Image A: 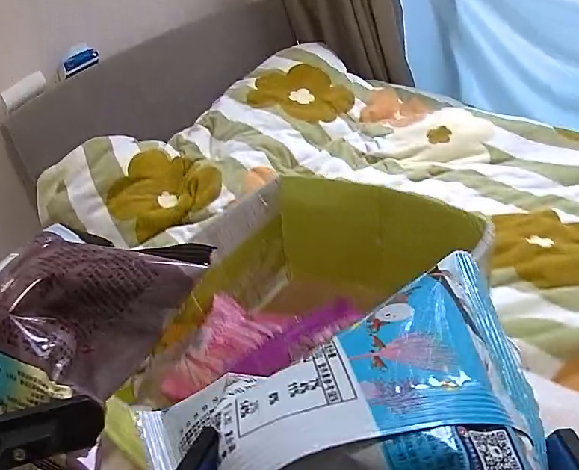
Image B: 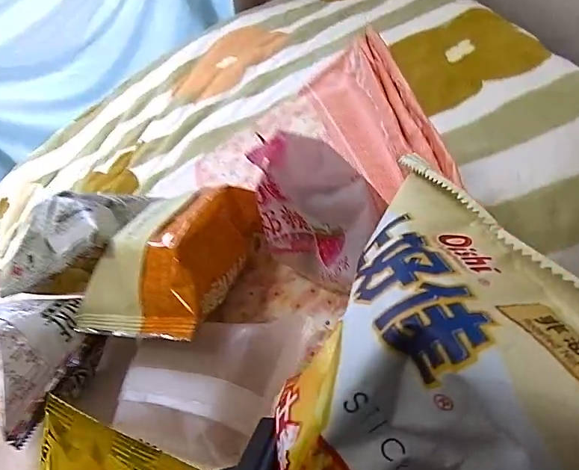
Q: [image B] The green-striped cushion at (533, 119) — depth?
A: Roughly 48.0 centimeters.
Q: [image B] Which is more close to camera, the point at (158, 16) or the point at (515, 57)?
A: The point at (515, 57).
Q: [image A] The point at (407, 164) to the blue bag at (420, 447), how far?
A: Roughly 106.2 centimeters.
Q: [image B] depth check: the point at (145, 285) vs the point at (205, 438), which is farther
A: The point at (145, 285).
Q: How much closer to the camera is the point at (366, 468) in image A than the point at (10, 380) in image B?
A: 12.7 centimeters.
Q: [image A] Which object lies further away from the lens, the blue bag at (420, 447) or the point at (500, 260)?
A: The point at (500, 260).
